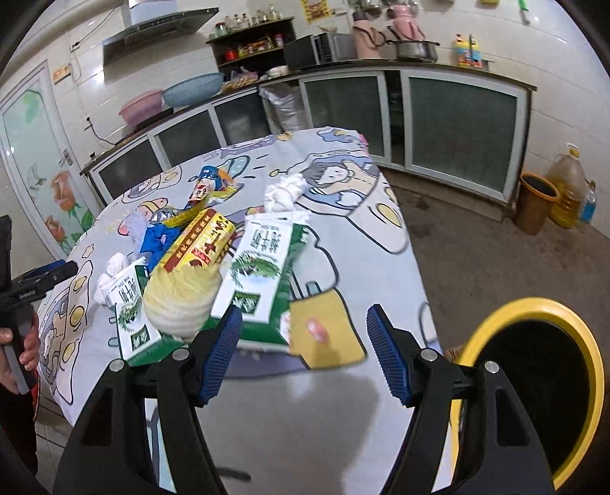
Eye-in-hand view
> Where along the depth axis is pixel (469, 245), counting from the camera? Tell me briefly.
It's 87.4cm away.
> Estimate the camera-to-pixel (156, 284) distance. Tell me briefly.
That's 17.5cm.
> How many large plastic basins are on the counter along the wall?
Two
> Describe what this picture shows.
A kitchen with a cartoon-print tablecloth on a table, where empty-looking packages, crumpled white wads and a pale cabbage-like item are piled in front of an open gripper, with a counter and cabinets behind.
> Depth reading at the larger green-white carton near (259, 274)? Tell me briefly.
About 22.7cm from the camera.
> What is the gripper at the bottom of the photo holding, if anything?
It is not holding anything; its jaws are open and empty.
